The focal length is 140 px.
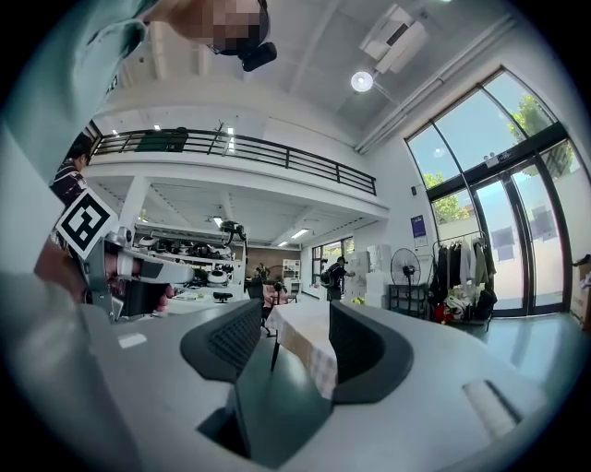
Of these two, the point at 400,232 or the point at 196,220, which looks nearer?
the point at 400,232

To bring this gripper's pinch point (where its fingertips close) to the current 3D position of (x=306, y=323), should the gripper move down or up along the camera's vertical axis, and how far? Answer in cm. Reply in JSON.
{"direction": "down", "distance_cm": 56.0}

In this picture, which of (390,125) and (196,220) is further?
(196,220)

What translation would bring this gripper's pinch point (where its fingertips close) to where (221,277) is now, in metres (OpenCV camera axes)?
(-1.128, 0.619, 1.761)

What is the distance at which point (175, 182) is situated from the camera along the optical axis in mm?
1784

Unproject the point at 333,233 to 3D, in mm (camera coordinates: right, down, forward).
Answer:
(1461, 20, 5379)

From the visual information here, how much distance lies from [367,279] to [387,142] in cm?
389.6

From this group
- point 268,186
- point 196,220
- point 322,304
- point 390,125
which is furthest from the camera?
point 196,220

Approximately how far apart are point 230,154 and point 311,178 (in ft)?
5.526

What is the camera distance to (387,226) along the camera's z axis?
318.7 centimetres

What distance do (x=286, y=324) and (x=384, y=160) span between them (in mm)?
4494

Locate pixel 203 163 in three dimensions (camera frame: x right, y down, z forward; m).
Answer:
(-1.481, -1.107, 1.816)

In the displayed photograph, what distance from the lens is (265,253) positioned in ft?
22.278

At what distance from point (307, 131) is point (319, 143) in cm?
50.7

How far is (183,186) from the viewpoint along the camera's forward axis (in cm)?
235.7

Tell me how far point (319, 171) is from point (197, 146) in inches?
105.31

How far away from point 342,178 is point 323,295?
4.205 meters

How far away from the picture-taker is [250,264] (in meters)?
6.551

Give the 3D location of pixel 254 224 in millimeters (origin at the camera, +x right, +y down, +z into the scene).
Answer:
(-1492, -307, 4720)

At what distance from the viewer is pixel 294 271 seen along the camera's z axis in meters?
6.564

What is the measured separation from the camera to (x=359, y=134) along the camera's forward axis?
3.903m

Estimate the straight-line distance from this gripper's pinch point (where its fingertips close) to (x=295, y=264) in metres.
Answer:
6.850

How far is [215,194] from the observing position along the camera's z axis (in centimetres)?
276.3

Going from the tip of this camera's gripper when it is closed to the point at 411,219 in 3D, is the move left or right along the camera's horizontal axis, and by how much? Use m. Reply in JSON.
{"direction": "right", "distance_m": 2.563}

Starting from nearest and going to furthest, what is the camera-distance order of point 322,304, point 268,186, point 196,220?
point 322,304 < point 268,186 < point 196,220

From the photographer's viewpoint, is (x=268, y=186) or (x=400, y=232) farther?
(x=400, y=232)

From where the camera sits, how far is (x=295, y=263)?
6836mm
